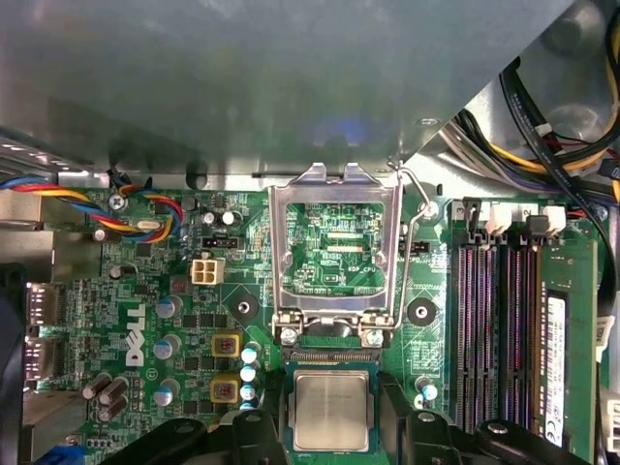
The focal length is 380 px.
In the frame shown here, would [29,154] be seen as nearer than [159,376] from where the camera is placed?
Yes

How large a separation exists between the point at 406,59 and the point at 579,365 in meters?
0.124

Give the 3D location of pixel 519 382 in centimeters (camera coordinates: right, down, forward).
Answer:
(8.6, 5.9, 15.5)

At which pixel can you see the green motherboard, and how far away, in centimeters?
(146, 321), 16.5 centimeters

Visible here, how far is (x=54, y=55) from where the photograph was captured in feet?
0.219

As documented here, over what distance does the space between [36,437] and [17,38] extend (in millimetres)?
133

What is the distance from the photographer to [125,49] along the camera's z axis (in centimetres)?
6.4

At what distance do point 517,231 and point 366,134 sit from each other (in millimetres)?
87

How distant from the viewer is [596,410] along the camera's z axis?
0.133 m

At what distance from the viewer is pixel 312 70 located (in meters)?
0.070

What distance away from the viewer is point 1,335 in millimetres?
108

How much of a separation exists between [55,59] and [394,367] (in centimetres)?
15.2

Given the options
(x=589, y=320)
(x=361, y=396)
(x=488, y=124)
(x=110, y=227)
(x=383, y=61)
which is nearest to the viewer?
(x=383, y=61)

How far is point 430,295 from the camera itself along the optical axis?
0.164 m

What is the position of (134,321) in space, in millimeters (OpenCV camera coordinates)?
(-76, 36, 165)

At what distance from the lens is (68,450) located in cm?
15.9

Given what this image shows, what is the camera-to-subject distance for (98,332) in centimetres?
16.5

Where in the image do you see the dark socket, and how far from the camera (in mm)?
[331,357], 155 mm

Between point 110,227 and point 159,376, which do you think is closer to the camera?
point 110,227

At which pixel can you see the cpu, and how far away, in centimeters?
(331, 410), 15.2 centimeters
